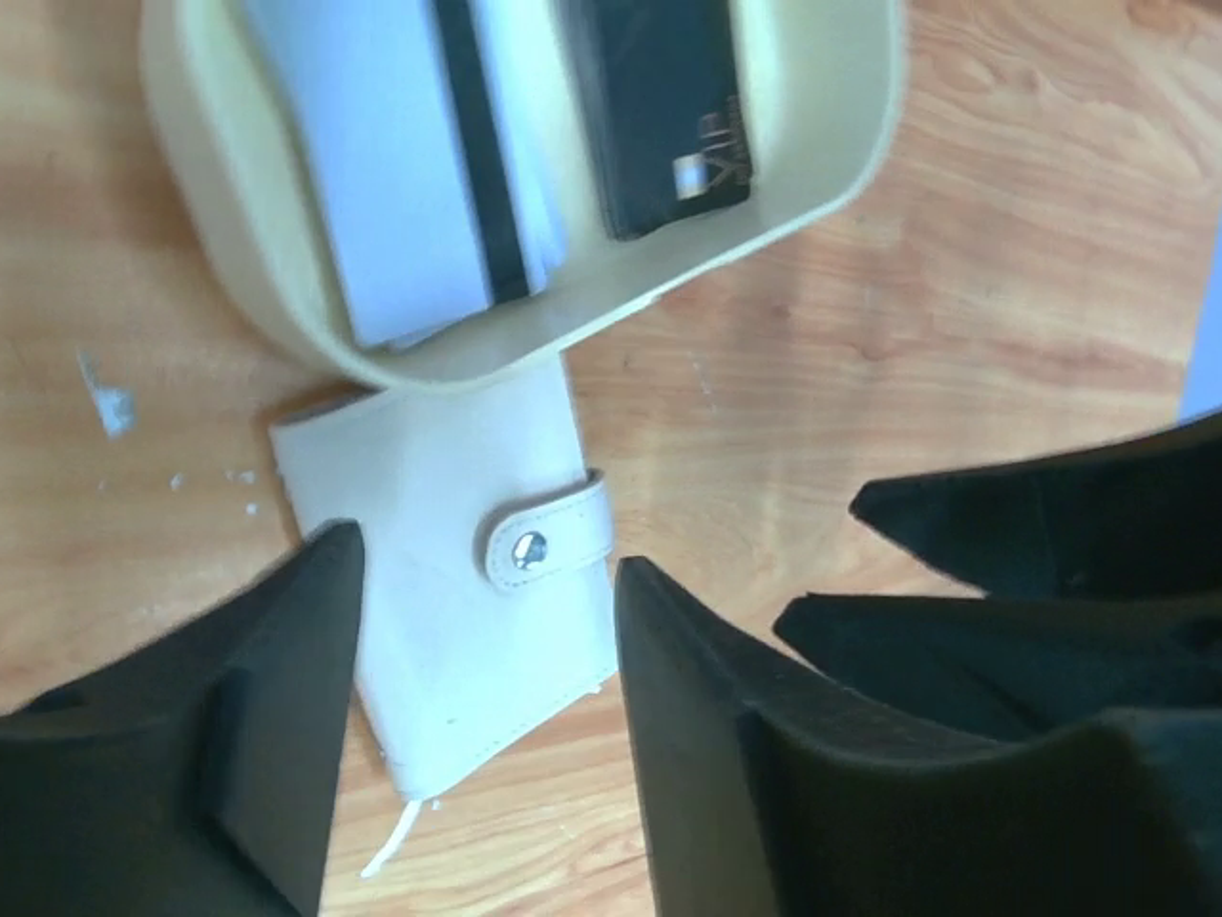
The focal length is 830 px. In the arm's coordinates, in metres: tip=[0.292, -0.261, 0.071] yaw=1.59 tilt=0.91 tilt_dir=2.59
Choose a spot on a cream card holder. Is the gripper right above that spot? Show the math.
Cream card holder: at (451, 469)
Going straight down, the gripper lands at: (369, 520)
Offset right in the image ~ 0.021 m
Offset up in the image ~ 0.011 m
Image right, in the arm's axes = (cos(yaw), sin(yaw)) = (cos(1.59), sin(1.59)) = (-0.019, 1.000)
Image up, in the arm's axes = (-sin(yaw), cos(yaw)) = (-1.000, -0.019)
Move = offset right * image right + offset up * image up = 0.021 * (-0.019, 1.000) + 0.011 * (-1.000, -0.019) = (-0.011, 0.021) m
Target = tip + move = (0.292, -0.261) + (-0.011, 0.021) = (0.281, -0.240) m
Length of the move = sqrt((-0.011)**2 + 0.021**2) = 0.024 m
Lined up (within 0.02 m)? 0.024 >= 0.02, so no
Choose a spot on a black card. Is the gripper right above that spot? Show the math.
Black card: at (653, 46)
Going straight down, the gripper lands at: (369, 520)
Offset right in the image ~ 0.080 m
Offset up in the image ~ 0.117 m
Image right, in the arm's axes = (cos(yaw), sin(yaw)) = (cos(1.59), sin(1.59)) = (-0.019, 1.000)
Image up, in the arm's axes = (-sin(yaw), cos(yaw)) = (-1.000, -0.019)
Move = offset right * image right + offset up * image up = 0.080 * (-0.019, 1.000) + 0.117 * (-1.000, -0.019) = (-0.119, 0.078) m
Target = tip + move = (0.292, -0.261) + (-0.119, 0.078) = (0.173, -0.183) m
Length of the move = sqrt((-0.119)**2 + 0.078**2) = 0.142 m
Lined up (within 0.02 m)? 0.142 >= 0.02, so no
